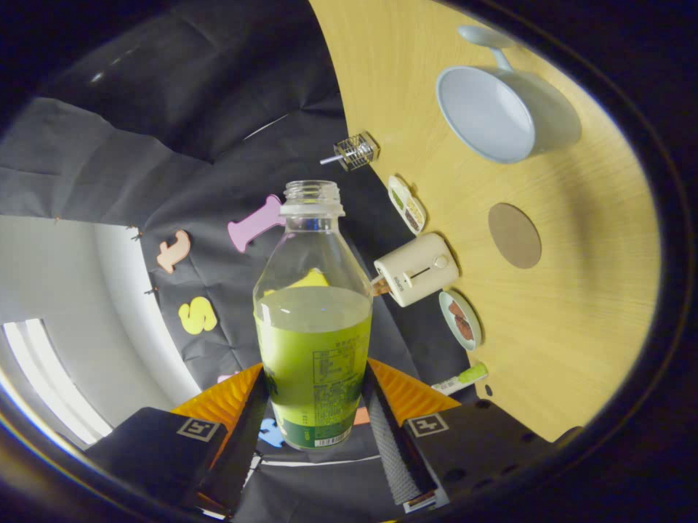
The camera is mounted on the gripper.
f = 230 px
Does the camera see the point at (x=379, y=309) from a shorter distance than the open bottle located at (x=313, y=319)?
A. No
B. Yes
A
What's the z-distance of the point at (x=324, y=261) from the camera?
A. 4.1 in
B. 8.1 in
A
Along the viewing direction, how far away is the point at (x=209, y=133)?
A. 14.4 in
B. 27.2 in
B
What's the depth of the point at (x=492, y=298) in this frame?
A. 10.6 in
B. 17.8 in
B
The open bottle located at (x=313, y=319) to the point at (x=379, y=309), how far?
A. 54.4 in
B. 28.7 in
C. 103.2 in
B
Could you check if the point at (x=131, y=314) is closer to the camera than 70 in?
A. Yes
B. No
A
Using depth, how far is the point at (x=389, y=399) from the point at (x=492, y=298)?
A. 5.4 in
B. 18.7 in
C. 10.0 in
D. 2.9 in
B
What's the range from the camera to the point at (x=387, y=144)?
A. 21.1 in
B. 12.1 in
A
